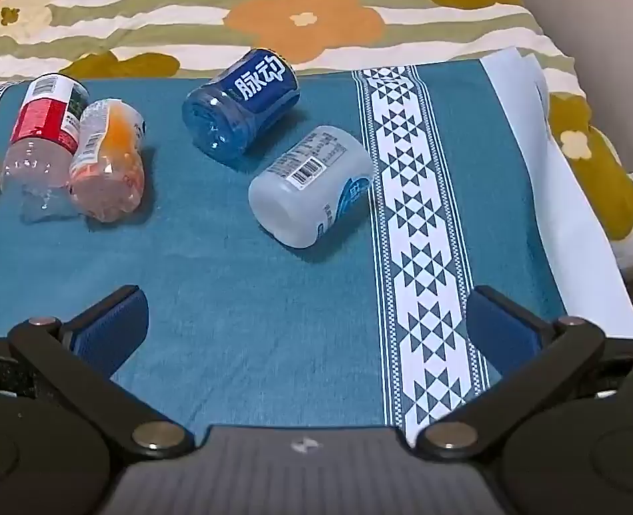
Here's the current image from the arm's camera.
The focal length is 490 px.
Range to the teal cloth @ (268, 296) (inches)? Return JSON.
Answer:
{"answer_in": 13.4}
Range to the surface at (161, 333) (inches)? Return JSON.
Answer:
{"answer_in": 12.6}
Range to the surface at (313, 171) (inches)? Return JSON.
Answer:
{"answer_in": 12.7}
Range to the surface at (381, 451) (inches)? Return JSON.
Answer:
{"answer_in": 2.3}
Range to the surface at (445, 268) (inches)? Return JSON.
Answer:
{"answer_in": 13.8}
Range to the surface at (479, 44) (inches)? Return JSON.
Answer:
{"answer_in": 29.5}
